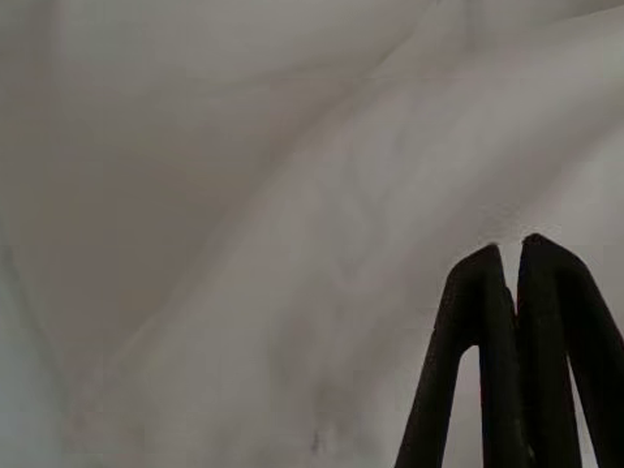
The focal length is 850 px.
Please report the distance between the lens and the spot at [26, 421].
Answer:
255 millimeters.
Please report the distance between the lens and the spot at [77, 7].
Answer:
232 millimeters.
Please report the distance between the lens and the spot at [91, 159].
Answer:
234 millimeters.
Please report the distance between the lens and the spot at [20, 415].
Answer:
255 millimeters.
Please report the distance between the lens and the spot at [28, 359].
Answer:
261 millimeters.
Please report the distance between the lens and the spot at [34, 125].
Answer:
238 millimeters.
